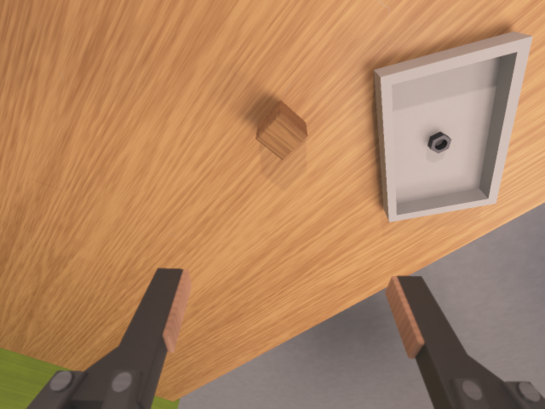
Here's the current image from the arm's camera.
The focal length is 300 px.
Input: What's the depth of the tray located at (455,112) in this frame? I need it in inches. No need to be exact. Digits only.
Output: 8
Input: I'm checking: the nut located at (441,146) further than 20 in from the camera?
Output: No
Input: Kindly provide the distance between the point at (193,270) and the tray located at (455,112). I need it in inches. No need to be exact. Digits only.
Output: 11
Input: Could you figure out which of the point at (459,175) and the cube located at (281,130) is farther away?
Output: point at (459,175)
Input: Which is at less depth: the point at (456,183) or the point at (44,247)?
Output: point at (456,183)
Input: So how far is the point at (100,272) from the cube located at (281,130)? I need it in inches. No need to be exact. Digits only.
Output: 11
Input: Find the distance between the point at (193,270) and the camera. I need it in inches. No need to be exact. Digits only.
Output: 13
